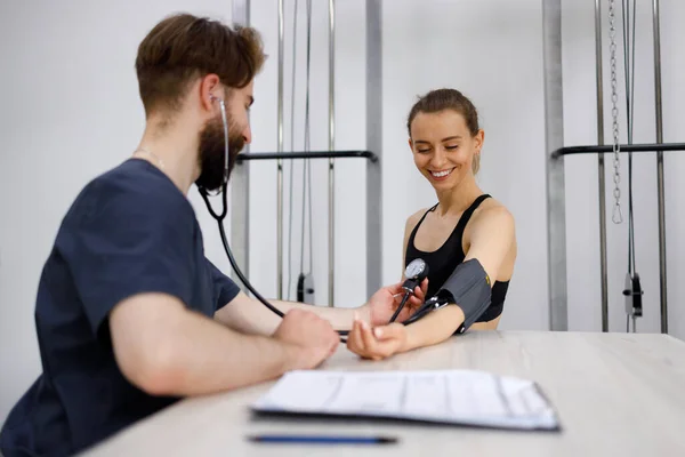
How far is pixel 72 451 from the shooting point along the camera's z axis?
80cm

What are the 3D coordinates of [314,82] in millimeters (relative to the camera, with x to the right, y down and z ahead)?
(-122, -636, 2602)

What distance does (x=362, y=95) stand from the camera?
2.60 metres

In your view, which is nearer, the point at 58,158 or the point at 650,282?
the point at 650,282

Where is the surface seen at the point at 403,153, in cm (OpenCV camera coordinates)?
(26, -32, 258)

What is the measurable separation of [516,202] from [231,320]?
1.57m

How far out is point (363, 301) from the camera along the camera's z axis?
104 inches

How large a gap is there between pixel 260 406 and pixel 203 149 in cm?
57

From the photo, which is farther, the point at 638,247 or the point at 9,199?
the point at 9,199

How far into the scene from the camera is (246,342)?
777mm

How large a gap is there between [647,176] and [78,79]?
8.46ft

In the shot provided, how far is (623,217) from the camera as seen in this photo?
2379 millimetres

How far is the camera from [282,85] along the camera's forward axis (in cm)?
234

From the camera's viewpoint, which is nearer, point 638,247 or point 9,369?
point 638,247

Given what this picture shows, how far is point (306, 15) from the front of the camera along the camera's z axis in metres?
2.61

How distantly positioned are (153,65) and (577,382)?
809mm

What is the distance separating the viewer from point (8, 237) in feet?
9.55

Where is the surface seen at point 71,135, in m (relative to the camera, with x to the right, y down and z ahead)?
(-1.30, -0.45, 2.86)

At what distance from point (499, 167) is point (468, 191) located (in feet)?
2.62

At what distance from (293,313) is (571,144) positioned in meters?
1.90

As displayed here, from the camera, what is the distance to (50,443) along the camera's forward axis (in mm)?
814
